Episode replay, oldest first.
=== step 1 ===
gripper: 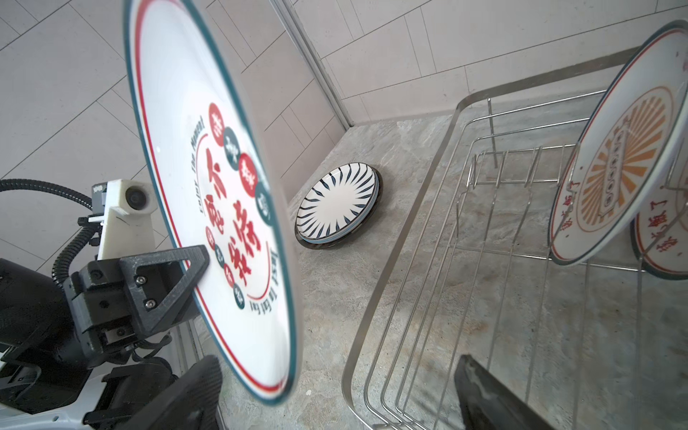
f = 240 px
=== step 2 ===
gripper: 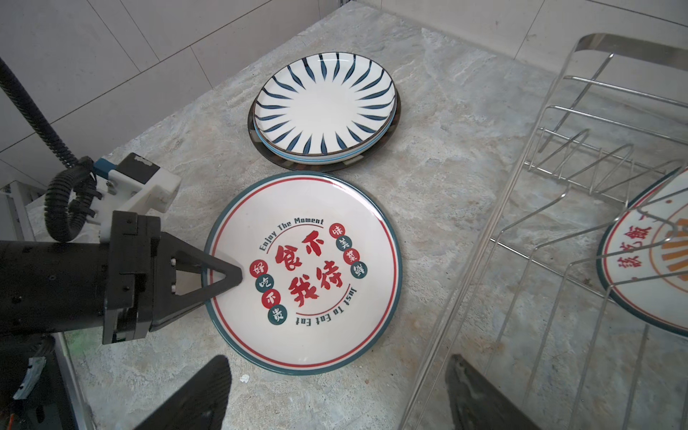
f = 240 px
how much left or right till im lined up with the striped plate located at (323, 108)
left: 0.7 centimeters

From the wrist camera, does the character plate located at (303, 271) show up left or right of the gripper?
left

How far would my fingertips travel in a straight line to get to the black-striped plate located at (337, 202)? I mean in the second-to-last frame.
44.5 centimeters

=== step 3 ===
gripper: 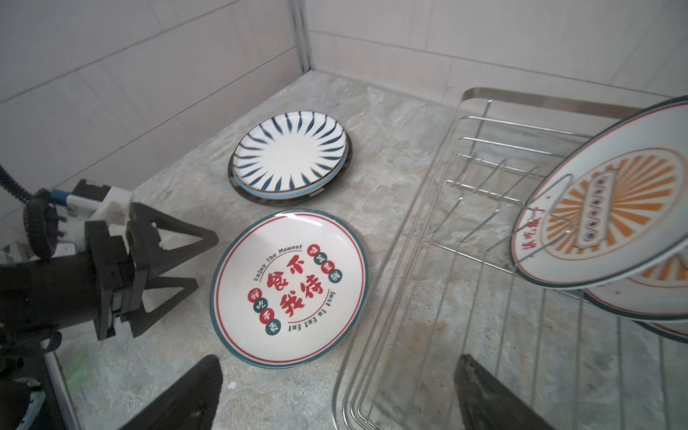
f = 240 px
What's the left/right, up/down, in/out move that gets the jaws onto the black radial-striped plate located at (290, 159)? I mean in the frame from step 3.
left: 6.6 centimeters, up: 0.2 centimeters, forward: 36.7 centimeters

